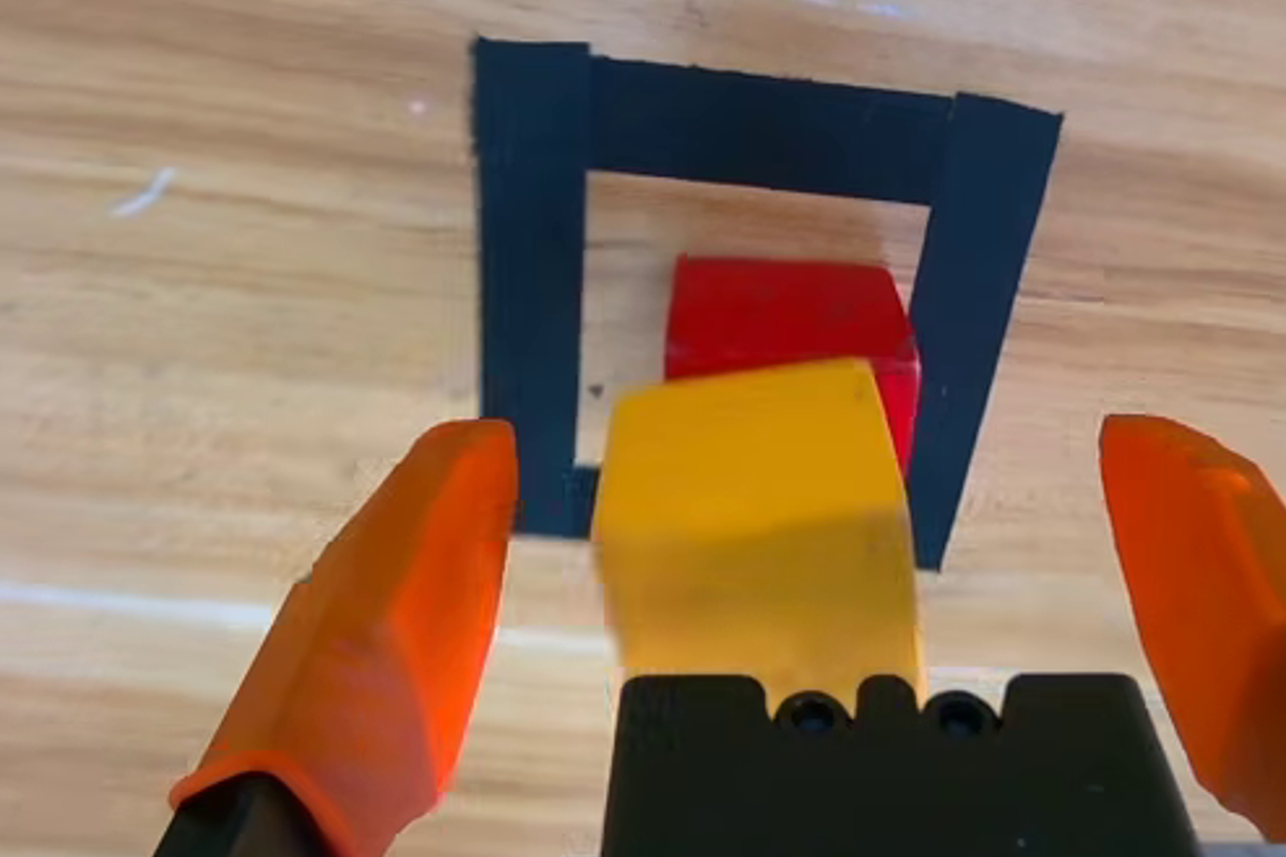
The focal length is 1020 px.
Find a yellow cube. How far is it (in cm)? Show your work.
Position in the image: (756, 556)
Opposite edges: (597, 563), (906, 524)
Span in the image = sqrt((906 - 597)**2 + (563 - 524)**2) = 311 px
Physical span ~ 3.9 cm
Depth = focal length * physical span / span in the image = 1020 * 3.9 / 311 = 12.8 cm
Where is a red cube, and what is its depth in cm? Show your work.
Position in the image: (745, 311)
Opposite edges: (668, 337), (916, 370)
Span in the image = sqrt((916 - 668)**2 + (370 - 337)**2) = 250 px
Physical span ~ 3.9 cm
Depth = focal length * physical span / span in the image = 1020 * 3.9 / 250 = 15.9 cm
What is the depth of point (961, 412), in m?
0.208
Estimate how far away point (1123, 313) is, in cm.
19.7
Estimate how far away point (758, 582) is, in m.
0.126
